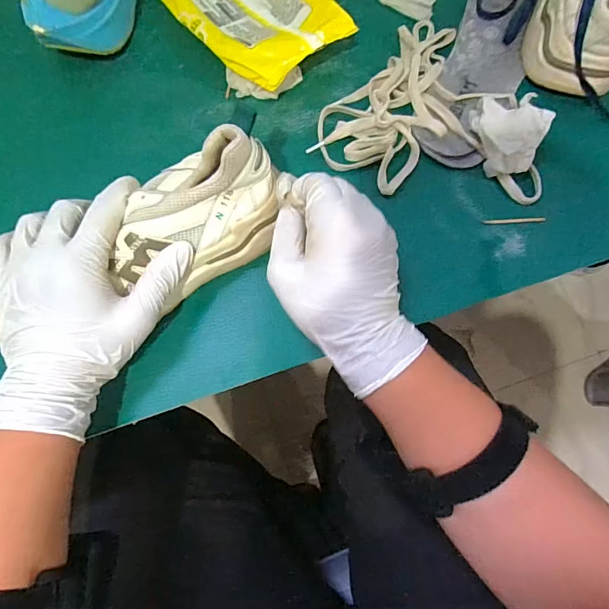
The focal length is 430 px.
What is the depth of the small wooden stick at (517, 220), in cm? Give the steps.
Opposite edges: (482, 223), (545, 219)
Physical size: about 5.3 cm
Apparent size = sqrt((545 - 482)^2 + (223 - 219)^2) = 63 px
Distance = focal length * physical size / apparent size = 430 * 5.3 / 63 = 36.2 cm
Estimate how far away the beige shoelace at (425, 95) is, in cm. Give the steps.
Opposite edges: (319, 113), (554, 113)
Physical size: about 20.4 cm
Apparent size = 554 - 319 = 235 px
Distance = focal length * physical size / apparent size = 430 * 20.4 / 235 = 37.3 cm
